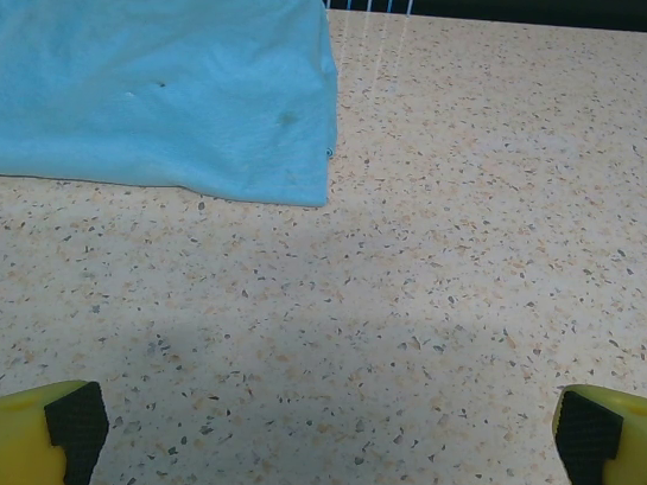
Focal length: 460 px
The camera depth at the spot at pixel (x=610, y=480) is 77 mm.
Along the camera's viewing axis, the spot at pixel (x=97, y=138) is 226 mm out.
Behind the spot at pixel (x=549, y=412), at a greater camera distance, sits the spot at pixel (x=479, y=65), by 176 mm.
The range from the camera to the spot at pixel (x=319, y=30) is 305 mm.
The z-distance from the camera to the spot at pixel (x=430, y=319) is 196 mm.
